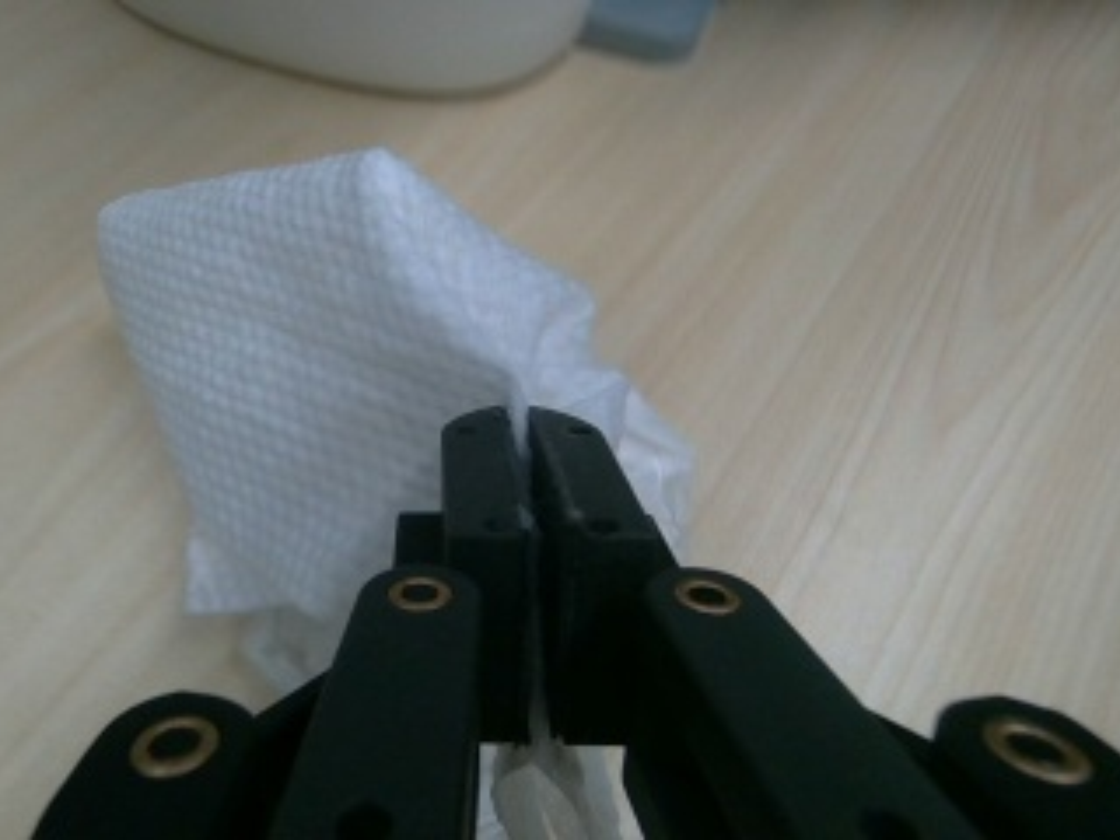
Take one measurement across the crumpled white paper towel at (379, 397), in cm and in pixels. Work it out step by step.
True size ≈ 8.9 cm
Edge pixels: (172, 450), (593, 343)
Size in pixels = √((593 - 172)² + (450 - 343)²) = 434 px
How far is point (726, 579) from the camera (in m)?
0.073
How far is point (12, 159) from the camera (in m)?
0.218
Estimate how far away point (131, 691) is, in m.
0.152
